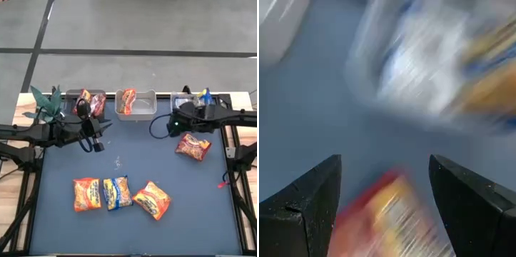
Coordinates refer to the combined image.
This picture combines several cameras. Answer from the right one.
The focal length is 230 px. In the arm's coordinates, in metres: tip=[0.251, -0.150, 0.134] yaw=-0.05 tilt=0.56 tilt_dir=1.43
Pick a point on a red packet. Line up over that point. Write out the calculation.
Red packet: pixel (384, 207)
Spot straight below the gripper: (372, 171)
Offset right in the image ≈ 0.011 m
Offset up in the image ≈ -0.034 m
Image right, in the arm's axes = (cos(yaw), sin(yaw)) = (cos(-0.05), sin(-0.05)) = (0.999, -0.050)
Image up, in the arm's axes = (-sin(yaw), cos(yaw)) = (0.050, 0.999)
Move = offset right × image right + offset up × image up = 0.011 × (0.999, -0.050) + (-0.034) × (0.050, 0.999) = (0.009, -0.035) m
New position = tip + move = (0.251, -0.150) + (0.009, -0.035) = (0.260, -0.185) m
Distance to move = √(0.009² + (-0.035)²) = 0.036 m
Already lined up (within 0.02 m)? 0.036 ≥ 0.02, so no
